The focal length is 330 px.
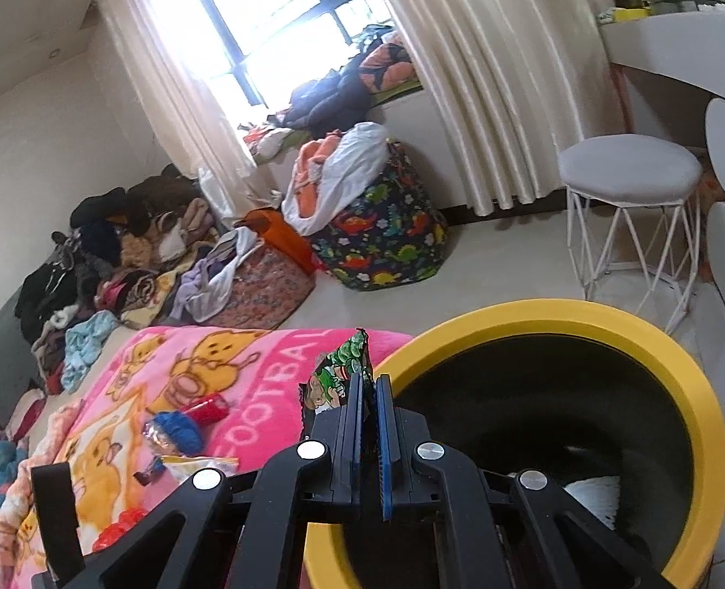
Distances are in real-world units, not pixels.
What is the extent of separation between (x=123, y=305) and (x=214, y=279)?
62.7 centimetres

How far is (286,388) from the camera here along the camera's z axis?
330 millimetres

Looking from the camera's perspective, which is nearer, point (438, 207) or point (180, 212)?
point (438, 207)

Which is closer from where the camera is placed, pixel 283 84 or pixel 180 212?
pixel 180 212

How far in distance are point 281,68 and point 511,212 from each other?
6.099 ft

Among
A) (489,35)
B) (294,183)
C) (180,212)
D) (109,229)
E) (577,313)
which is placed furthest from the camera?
(180,212)

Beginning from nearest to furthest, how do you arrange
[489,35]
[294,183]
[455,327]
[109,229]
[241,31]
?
1. [455,327]
2. [489,35]
3. [294,183]
4. [109,229]
5. [241,31]

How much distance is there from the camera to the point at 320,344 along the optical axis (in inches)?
14.44

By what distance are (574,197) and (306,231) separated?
849 mm

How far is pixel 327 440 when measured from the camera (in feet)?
0.279

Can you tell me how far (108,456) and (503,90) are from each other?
1391mm

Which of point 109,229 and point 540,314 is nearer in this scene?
point 540,314

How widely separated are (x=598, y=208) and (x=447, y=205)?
661 millimetres

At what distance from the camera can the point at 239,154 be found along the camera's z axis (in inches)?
61.25

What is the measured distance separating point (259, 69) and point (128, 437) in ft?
8.213

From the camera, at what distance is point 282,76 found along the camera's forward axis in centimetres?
195.9

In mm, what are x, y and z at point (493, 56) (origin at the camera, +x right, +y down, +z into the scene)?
(420, -780, 818)

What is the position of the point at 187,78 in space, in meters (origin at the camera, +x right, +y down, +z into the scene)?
(-0.913, -1.125, 1.284)

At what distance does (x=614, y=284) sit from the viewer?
0.781 metres

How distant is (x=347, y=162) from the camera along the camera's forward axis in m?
1.022

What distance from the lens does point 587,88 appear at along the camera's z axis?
28.44 inches

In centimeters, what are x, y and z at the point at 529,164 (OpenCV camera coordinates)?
(59.8, -47.3, 102.6)

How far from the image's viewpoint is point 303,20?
5.318 ft
